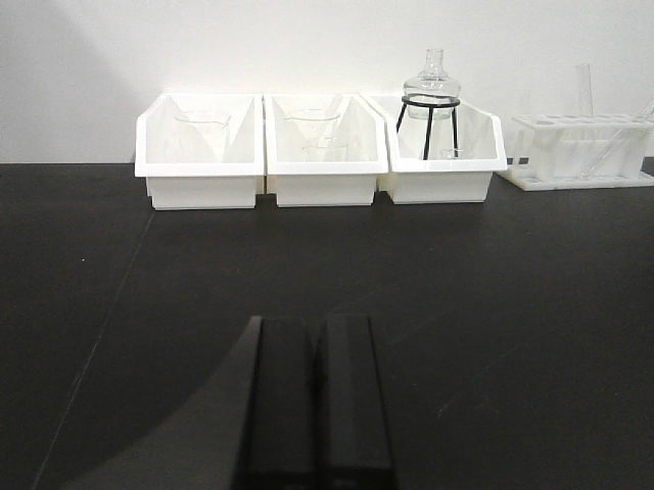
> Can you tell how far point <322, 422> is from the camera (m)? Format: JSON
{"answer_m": 0.082}
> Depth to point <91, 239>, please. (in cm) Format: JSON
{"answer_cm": 56.6}
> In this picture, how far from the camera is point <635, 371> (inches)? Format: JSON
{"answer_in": 15.2}
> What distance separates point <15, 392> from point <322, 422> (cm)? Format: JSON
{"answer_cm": 34.6}
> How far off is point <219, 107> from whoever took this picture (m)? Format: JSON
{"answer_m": 0.789}
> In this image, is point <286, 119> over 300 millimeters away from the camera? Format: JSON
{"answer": true}
